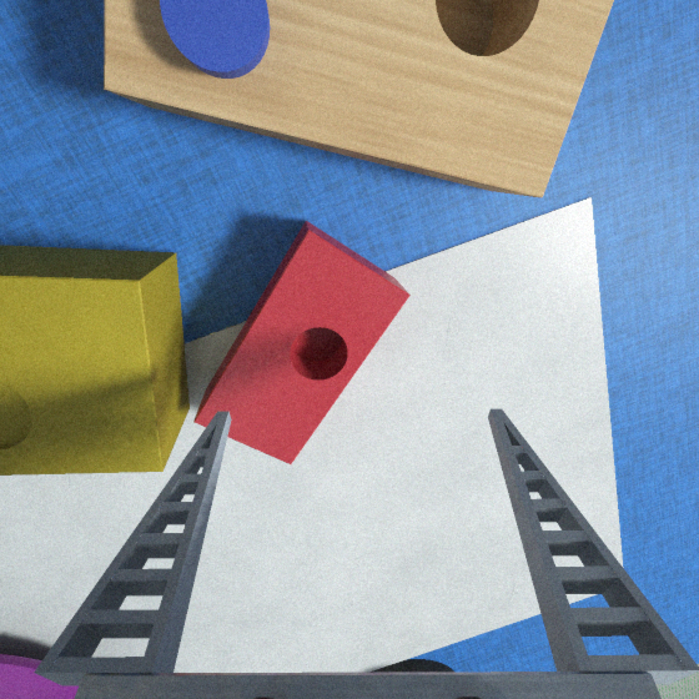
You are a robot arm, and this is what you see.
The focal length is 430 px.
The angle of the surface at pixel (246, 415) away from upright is 90 degrees.
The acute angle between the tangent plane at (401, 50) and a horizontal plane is 0 degrees.
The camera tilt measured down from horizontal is 66 degrees.
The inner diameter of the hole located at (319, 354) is 2.3 centimetres.
